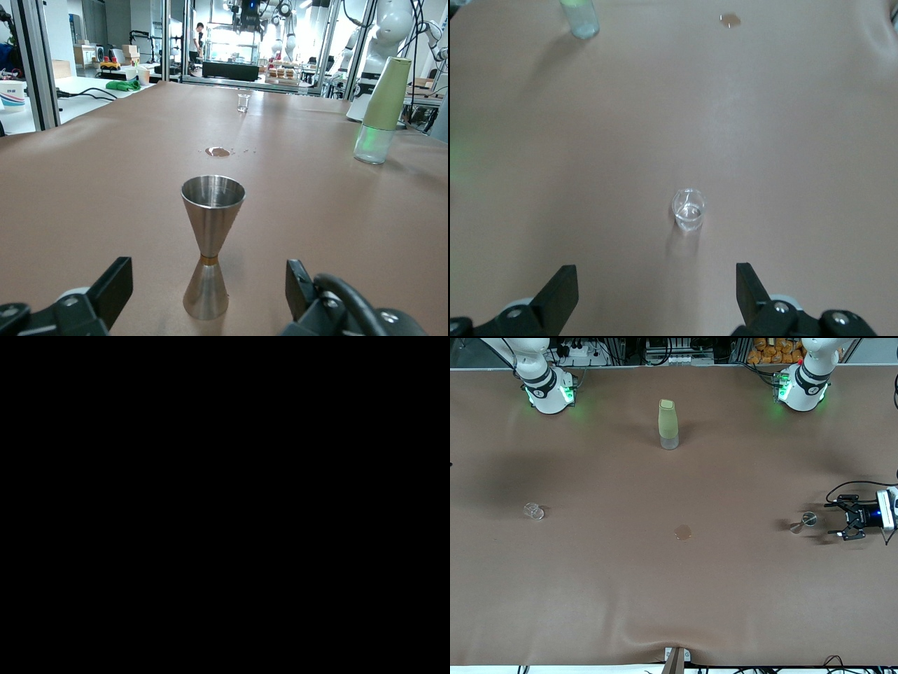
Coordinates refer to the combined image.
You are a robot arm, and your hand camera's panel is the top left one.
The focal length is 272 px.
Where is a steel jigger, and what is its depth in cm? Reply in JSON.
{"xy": [212, 245], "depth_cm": 20.8}
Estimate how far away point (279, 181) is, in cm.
50.4
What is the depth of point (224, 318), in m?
0.235
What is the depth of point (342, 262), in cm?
31.2
